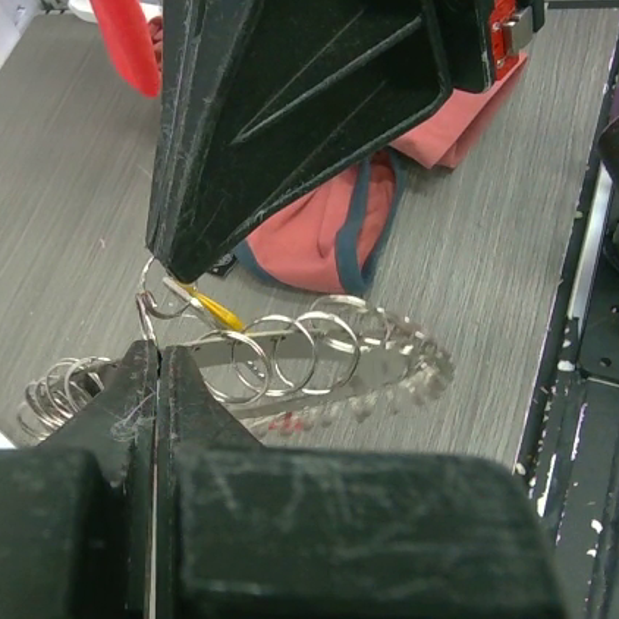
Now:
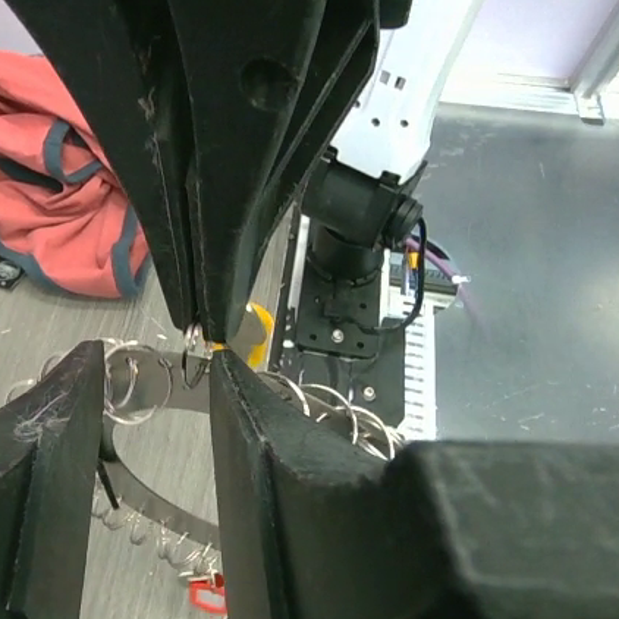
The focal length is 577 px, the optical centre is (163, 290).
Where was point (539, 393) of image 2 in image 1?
out of view
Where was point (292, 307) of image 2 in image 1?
[575, 316]
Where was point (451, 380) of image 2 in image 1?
out of view
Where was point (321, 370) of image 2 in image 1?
[616, 405]
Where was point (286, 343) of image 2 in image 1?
[563, 365]
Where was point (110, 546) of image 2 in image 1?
hidden
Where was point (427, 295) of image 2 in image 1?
out of view
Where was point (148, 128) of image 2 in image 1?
moved
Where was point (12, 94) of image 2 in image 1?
hidden
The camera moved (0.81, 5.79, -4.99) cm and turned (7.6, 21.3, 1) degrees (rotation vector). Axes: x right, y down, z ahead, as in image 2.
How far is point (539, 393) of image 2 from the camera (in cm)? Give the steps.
Same point in image 1: out of view, so can't triangulate
Depth by eye ≈ 46.4 cm
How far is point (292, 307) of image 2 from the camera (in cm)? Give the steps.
Same point in image 1: (575, 316)
Lens distortion: too large to triangulate
Depth by eye ≈ 52.2 cm
